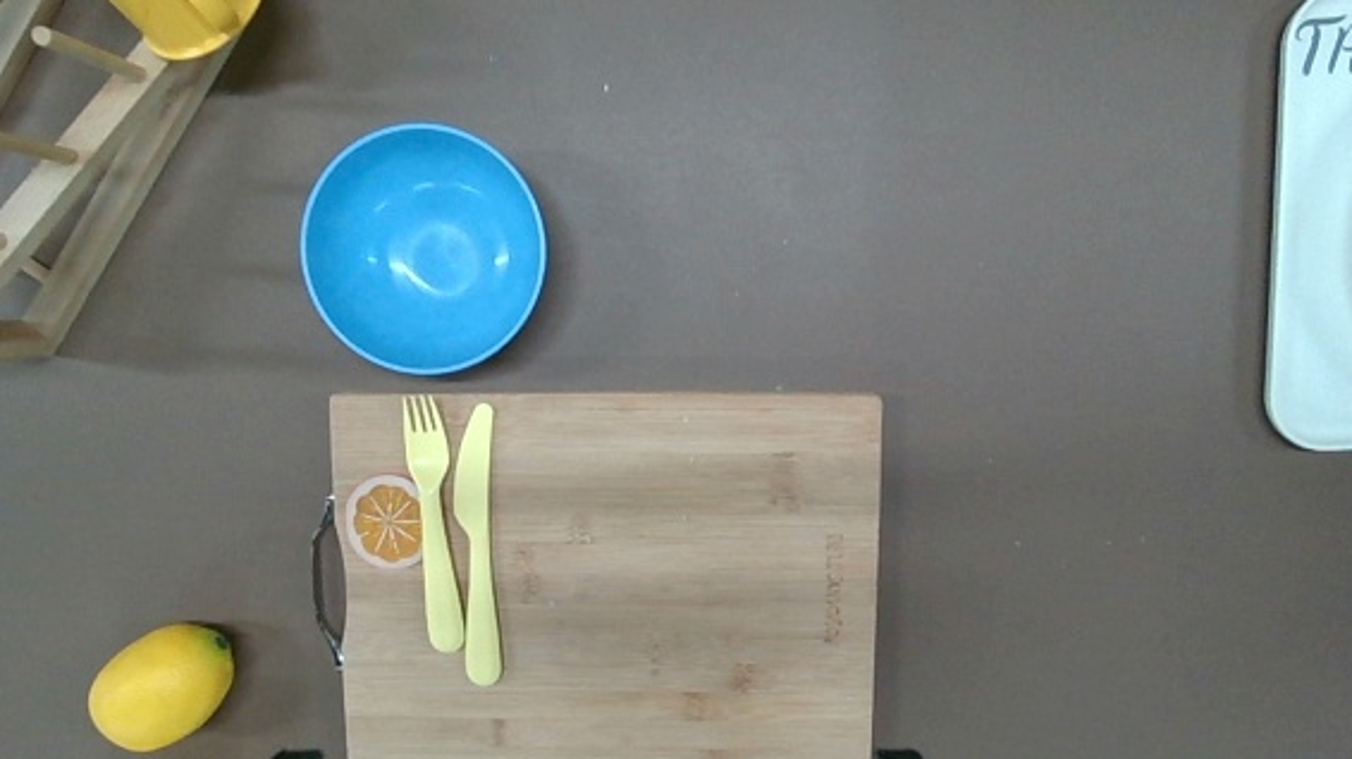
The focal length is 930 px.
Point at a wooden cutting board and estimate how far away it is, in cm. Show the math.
Position in the image: (607, 581)
Edges: (313, 578), (874, 585)
Size in the image = √((874 − 313)² + (585 − 578)²) = 561 px
True size ≈ 34.4 cm
Depth = focal length × true size / size in the image = 930 × 34.4 / 561 = 57.0 cm
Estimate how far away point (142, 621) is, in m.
0.583
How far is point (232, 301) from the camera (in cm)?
55.5
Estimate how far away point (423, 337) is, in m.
0.528
